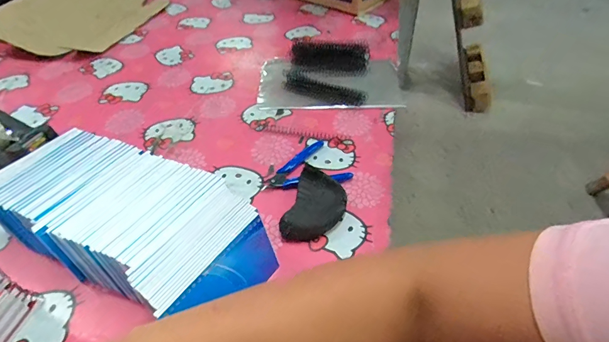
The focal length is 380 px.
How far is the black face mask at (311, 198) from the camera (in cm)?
46.9
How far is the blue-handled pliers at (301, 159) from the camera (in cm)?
53.0
